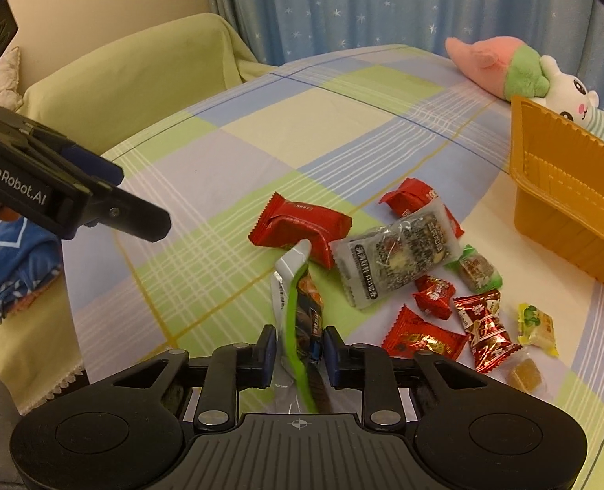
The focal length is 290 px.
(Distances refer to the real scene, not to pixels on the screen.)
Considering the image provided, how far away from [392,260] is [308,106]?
0.933 ft

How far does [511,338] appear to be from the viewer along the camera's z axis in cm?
15.7

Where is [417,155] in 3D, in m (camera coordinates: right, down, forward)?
(0.122, -0.096, 0.286)

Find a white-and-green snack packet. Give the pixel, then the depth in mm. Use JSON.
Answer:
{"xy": [290, 289], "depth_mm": 135}

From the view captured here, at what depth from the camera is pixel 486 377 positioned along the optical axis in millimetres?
65

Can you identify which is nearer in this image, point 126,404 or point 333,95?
point 126,404

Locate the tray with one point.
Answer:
[563, 187]

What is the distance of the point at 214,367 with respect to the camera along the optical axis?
7.7 cm

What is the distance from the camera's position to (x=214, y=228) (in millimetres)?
237

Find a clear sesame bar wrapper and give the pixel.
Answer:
(398, 254)

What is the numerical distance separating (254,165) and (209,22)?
1.195m

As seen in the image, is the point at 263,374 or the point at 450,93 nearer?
the point at 263,374

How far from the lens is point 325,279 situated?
19.8 cm

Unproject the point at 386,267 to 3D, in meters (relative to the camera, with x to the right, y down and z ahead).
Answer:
(0.051, 0.013, 0.173)

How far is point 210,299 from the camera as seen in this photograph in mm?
195

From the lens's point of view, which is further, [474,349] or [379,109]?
[379,109]

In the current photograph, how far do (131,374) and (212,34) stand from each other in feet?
4.517

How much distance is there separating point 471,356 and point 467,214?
0.130m

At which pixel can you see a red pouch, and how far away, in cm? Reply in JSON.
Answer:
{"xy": [302, 226], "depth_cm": 19.0}

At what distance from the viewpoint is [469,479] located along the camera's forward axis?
32 millimetres

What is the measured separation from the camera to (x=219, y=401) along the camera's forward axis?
0.061 m
